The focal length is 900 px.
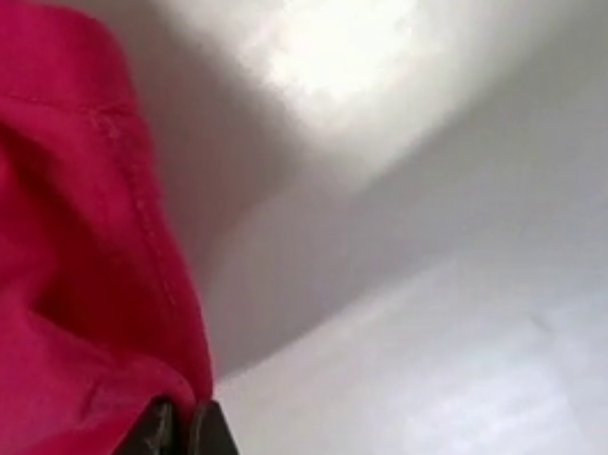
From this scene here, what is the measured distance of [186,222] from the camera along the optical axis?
0.189 m

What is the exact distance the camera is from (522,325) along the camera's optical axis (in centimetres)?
17.7

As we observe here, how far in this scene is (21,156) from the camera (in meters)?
0.177

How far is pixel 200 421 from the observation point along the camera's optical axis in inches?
5.07

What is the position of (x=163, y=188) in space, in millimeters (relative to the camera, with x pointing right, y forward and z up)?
(-30, 188, 8)

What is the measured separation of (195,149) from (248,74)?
2.0cm

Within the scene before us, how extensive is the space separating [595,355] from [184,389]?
0.261 ft

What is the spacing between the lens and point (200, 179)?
0.184 m

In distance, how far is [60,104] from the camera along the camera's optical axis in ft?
0.548

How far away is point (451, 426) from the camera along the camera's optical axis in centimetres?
19.0

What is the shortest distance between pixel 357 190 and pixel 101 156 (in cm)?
4.9

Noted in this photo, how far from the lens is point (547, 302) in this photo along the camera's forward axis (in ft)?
0.569

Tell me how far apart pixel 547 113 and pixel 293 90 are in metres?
0.045

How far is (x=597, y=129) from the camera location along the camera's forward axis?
0.159 metres

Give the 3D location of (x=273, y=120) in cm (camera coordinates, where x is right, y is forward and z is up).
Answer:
(-0.6, 17.5, 2.0)

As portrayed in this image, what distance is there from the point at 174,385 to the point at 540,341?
7.2cm

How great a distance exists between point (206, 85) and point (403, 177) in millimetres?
42

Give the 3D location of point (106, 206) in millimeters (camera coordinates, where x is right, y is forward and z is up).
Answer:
(-39, 174, 4)
